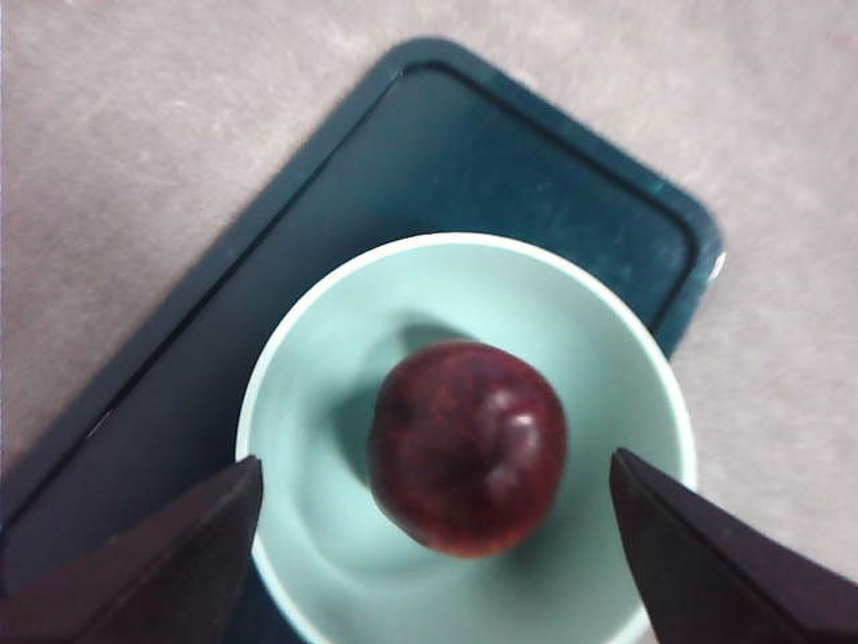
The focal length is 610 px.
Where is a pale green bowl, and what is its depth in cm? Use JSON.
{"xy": [335, 336], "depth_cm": 19.2}
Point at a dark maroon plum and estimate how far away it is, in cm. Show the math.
Position in the image: (468, 447)
Endpoints: (441, 552), (492, 346)
Size in pixels = sqrt((492 - 441)^2 + (552 - 346)^2) = 212 px
Actual size: about 5.9 cm
Depth = focal length * actual size / size in pixels = 610 * 5.9 / 212 = 17.0 cm
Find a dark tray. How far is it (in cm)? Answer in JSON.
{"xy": [508, 161], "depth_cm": 25.7}
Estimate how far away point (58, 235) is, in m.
0.228
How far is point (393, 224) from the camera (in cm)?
24.3
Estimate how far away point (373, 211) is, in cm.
24.3
